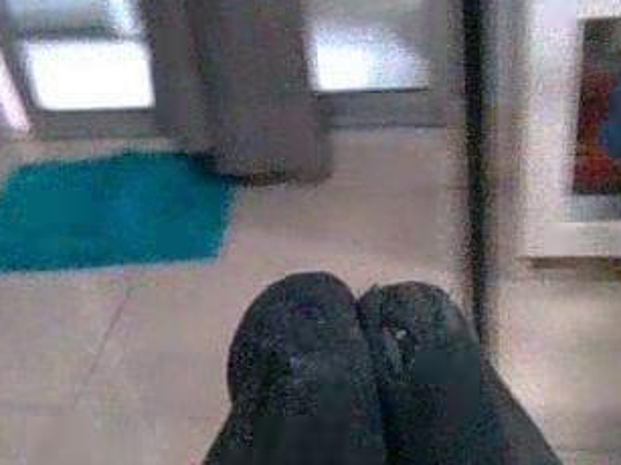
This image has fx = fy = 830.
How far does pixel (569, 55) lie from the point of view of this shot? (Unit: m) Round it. 0.96 m
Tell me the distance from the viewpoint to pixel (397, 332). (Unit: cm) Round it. 8 cm
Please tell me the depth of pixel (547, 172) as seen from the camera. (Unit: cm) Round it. 105 cm
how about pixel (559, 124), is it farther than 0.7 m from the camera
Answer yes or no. yes
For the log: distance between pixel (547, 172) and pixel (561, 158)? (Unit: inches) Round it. 1 in
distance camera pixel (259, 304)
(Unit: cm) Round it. 9 cm
